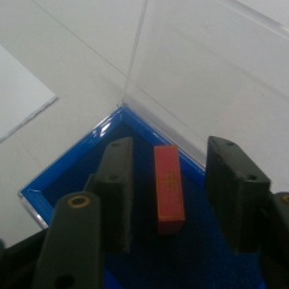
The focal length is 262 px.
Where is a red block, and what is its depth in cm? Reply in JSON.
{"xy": [169, 187], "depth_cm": 9.8}
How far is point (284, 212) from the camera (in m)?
0.07
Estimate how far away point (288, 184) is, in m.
0.16
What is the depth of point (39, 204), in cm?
14.5
